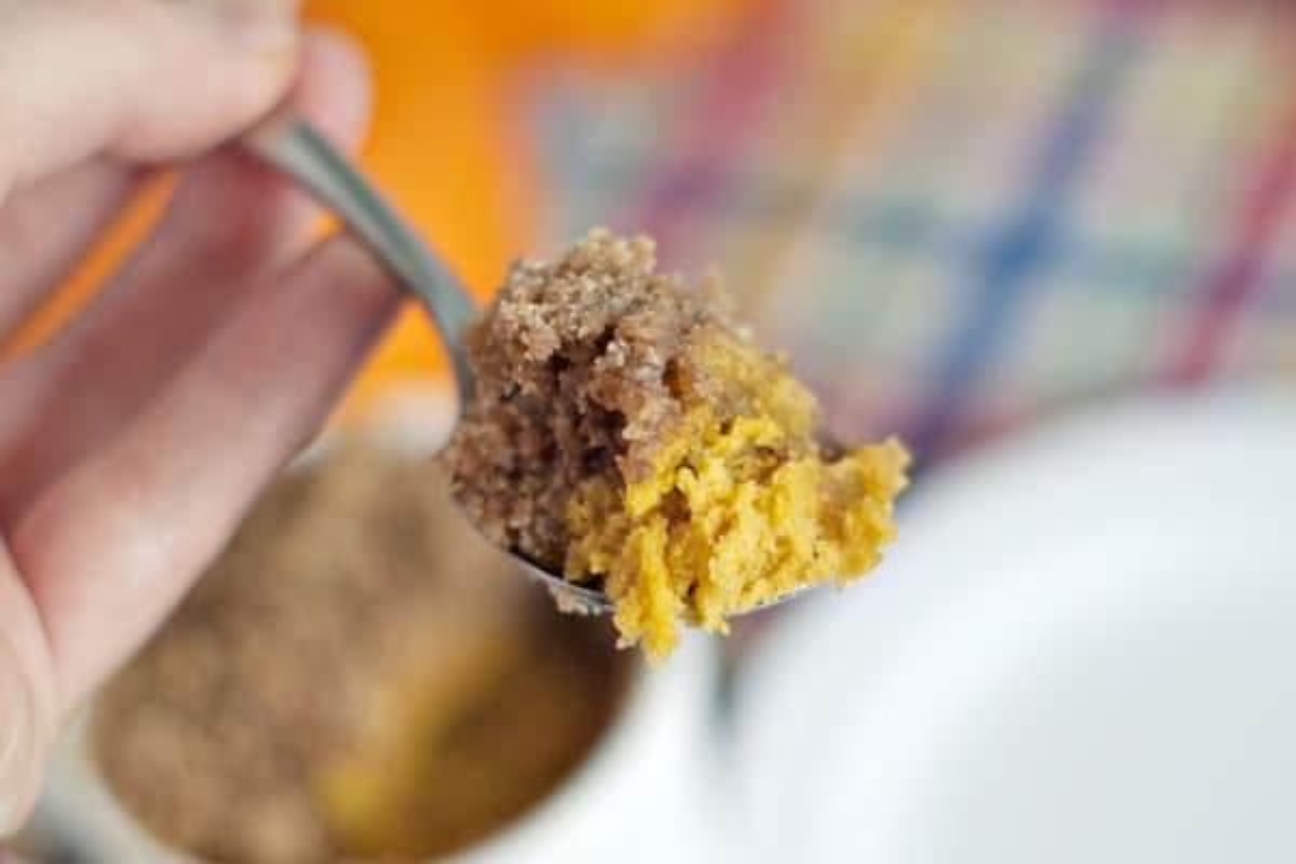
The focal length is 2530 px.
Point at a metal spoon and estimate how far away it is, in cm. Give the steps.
Position in the image: (407, 268)
Edges: (290, 113), (610, 610)
Apparent span = sqrt((610 - 290)^2 + (610 - 113)^2) = 591 px
True span: about 7.2 cm
Depth = focal length * true span / apparent span = 2530 * 7.2 / 591 = 30.8 cm
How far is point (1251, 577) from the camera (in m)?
0.371
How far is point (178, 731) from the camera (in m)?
0.321
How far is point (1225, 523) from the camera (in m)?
0.372
